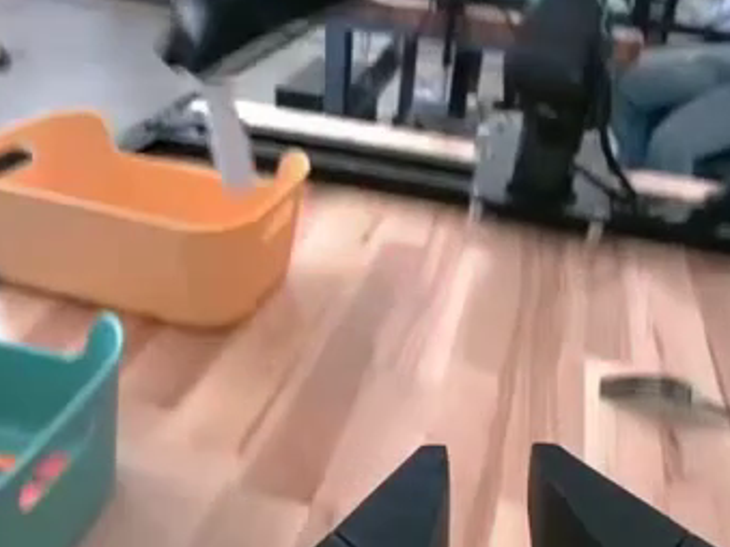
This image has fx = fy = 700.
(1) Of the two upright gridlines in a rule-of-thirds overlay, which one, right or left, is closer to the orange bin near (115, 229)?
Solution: left
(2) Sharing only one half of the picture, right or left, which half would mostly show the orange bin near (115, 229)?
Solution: left
